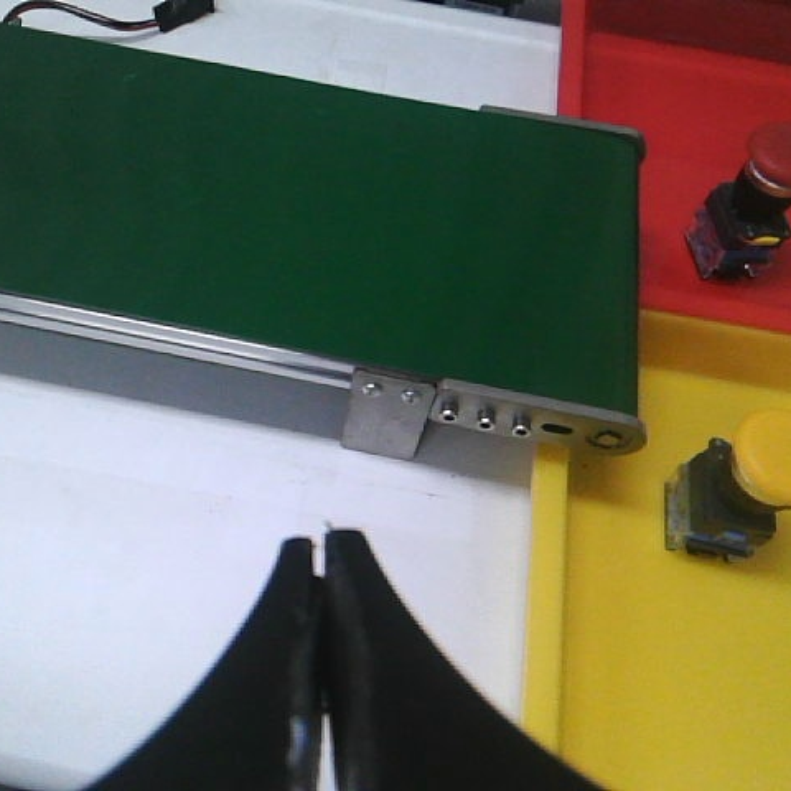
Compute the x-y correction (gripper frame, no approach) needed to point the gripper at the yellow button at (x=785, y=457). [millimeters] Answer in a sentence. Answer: The gripper should go 165 millimetres right and 60 millimetres down.
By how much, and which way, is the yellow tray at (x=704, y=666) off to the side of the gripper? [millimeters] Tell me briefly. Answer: Something like 152 millimetres right.
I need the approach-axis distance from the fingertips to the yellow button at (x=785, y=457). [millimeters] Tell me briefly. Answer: 170 millimetres from the fingertips.
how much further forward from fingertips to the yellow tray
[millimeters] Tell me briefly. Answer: 171 millimetres more.
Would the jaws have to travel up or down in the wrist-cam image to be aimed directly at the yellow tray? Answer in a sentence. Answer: Shift down, then it points at the yellow tray.
